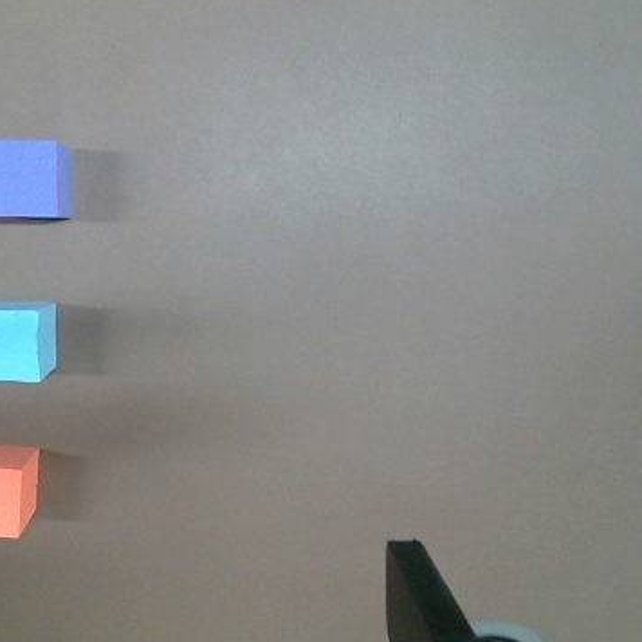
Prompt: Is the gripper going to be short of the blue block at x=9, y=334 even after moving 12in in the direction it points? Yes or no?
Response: yes

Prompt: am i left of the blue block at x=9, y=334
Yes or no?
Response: no

